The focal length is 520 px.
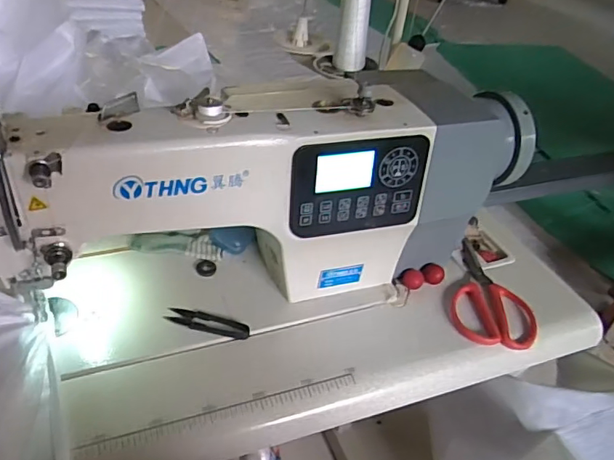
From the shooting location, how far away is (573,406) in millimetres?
837

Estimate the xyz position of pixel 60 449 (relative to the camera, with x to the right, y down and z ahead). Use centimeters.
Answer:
(-21.9, 19.5, 44.8)

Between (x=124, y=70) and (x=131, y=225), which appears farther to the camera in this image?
(x=124, y=70)

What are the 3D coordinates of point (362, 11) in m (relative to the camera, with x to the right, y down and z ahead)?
(0.095, -0.372, 0.881)

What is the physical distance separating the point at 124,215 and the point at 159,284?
0.558 feet

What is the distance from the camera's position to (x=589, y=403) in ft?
2.769

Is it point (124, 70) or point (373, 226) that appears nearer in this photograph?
point (373, 226)

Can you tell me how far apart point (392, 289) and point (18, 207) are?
0.437m

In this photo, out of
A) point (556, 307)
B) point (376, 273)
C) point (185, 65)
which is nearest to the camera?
point (376, 273)

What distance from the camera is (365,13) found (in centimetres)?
88.5

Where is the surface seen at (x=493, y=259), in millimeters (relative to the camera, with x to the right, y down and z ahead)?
(263, 42, 743)

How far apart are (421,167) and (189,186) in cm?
24.6

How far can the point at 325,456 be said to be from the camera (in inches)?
49.45

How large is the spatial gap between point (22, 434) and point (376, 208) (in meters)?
0.404

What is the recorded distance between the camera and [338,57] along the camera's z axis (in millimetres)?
954

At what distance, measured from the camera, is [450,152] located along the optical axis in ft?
1.987

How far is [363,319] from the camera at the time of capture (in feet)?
2.040

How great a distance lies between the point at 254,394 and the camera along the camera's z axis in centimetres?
51.8

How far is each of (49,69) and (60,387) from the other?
772 millimetres

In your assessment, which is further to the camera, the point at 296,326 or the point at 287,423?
the point at 296,326

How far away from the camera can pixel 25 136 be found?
1.385ft

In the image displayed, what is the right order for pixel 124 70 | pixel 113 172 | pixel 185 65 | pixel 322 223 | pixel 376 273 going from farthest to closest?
pixel 185 65 → pixel 124 70 → pixel 376 273 → pixel 322 223 → pixel 113 172
